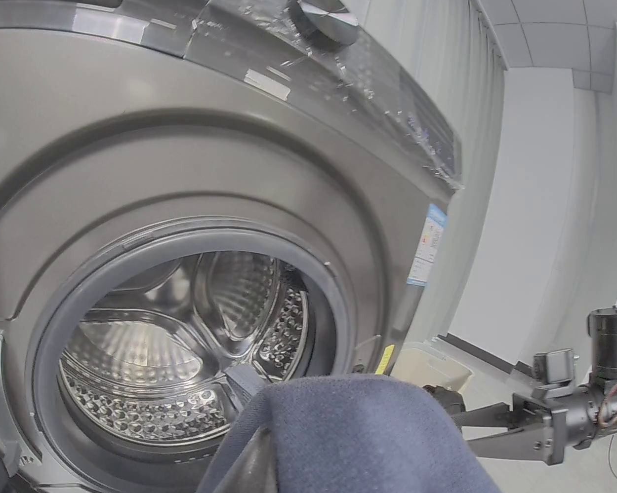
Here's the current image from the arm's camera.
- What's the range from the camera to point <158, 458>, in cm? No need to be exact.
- 21 cm
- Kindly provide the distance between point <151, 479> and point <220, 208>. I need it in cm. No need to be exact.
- 30 cm
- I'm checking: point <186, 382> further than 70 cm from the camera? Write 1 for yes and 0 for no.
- 0
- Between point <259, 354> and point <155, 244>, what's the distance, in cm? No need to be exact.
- 48 cm
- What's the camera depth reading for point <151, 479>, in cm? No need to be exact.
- 18 cm
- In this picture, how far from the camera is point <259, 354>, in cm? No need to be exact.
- 55 cm
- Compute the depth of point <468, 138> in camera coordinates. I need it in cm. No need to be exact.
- 161 cm
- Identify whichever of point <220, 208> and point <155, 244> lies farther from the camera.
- point <220, 208>
